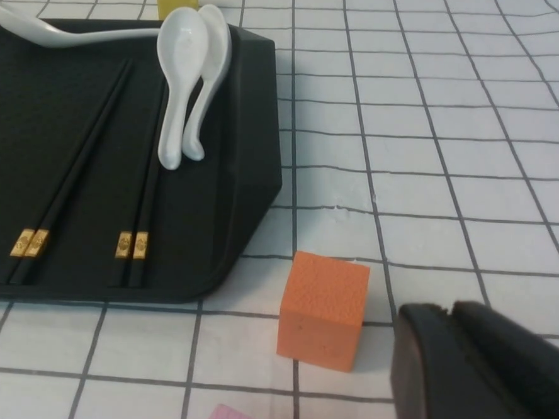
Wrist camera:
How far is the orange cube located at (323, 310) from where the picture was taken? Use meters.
The orange cube located at (323, 310) lies at roughly 0.232 meters from the camera.
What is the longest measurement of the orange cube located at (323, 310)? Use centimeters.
Tip to tip, the orange cube located at (323, 310) measures about 4.6 centimeters.
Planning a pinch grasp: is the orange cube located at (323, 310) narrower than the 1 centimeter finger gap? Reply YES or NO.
NO
